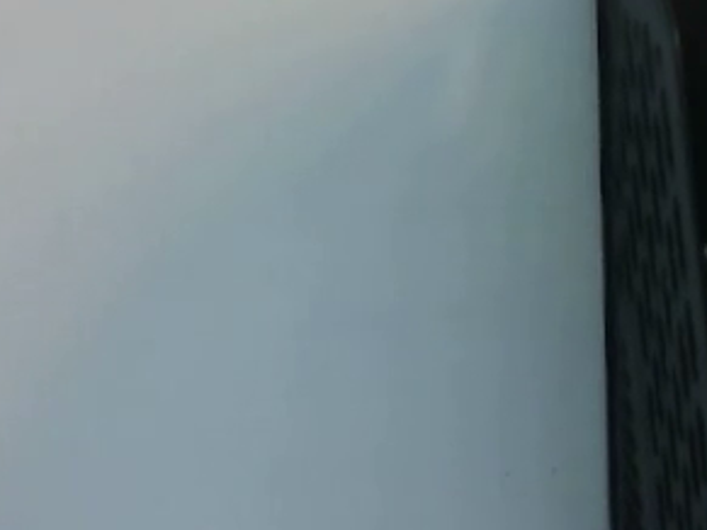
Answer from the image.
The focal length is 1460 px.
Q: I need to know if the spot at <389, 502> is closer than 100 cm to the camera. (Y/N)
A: Y
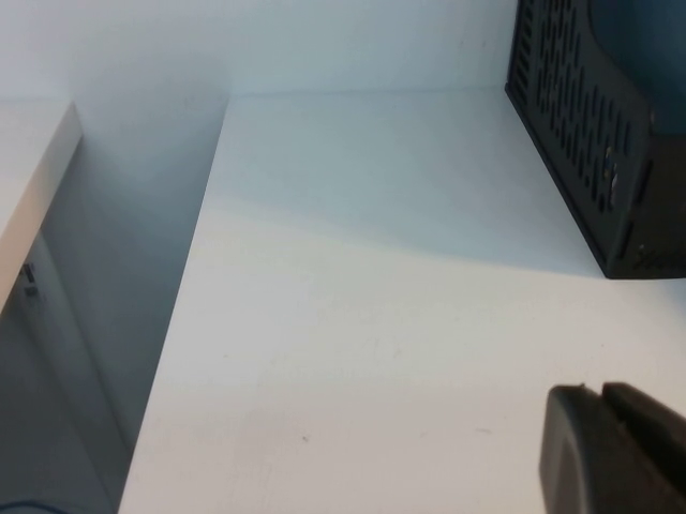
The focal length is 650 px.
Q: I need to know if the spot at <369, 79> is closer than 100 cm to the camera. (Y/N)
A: Y
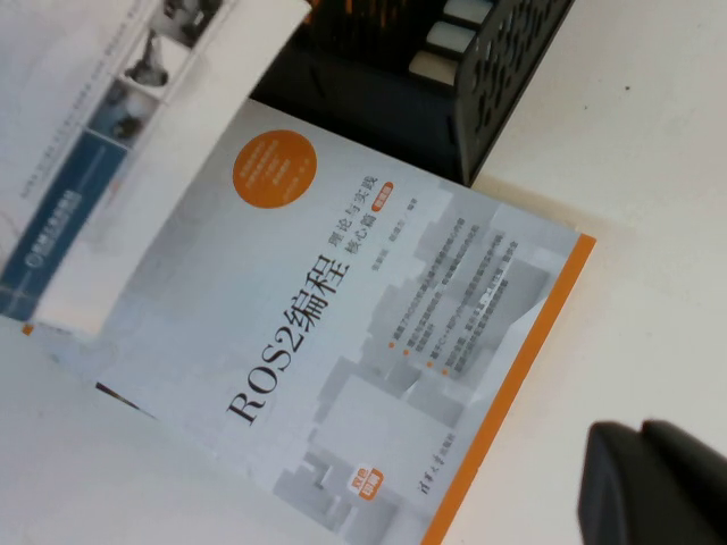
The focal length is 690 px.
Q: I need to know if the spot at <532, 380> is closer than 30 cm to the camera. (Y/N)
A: N
